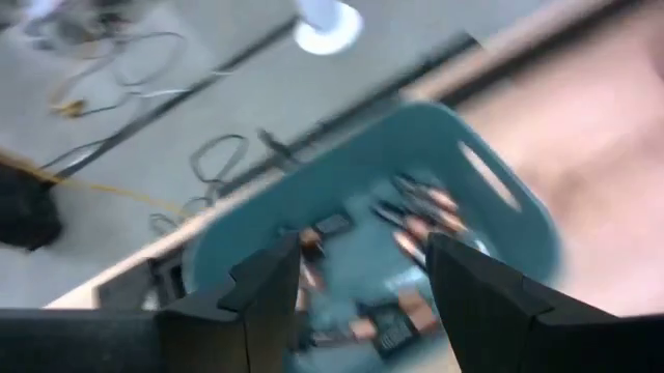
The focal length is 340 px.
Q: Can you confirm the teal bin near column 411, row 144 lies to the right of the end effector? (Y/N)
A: Y
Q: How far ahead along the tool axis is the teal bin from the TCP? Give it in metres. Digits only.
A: 0.150
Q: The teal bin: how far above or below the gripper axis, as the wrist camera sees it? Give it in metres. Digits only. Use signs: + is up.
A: 0.002
